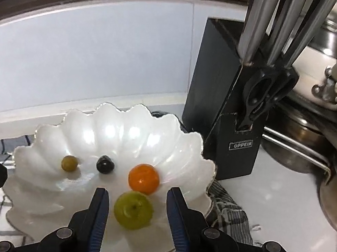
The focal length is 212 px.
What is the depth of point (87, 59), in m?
0.37
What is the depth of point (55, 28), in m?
0.32
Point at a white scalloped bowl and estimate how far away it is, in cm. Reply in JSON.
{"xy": [52, 202], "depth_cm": 28.4}
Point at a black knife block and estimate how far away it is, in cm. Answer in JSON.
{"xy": [227, 96], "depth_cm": 22.9}
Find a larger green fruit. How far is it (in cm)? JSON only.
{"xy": [134, 210], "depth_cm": 23.9}
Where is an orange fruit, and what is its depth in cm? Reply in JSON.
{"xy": [143, 178], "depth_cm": 28.2}
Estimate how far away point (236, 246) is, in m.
0.07
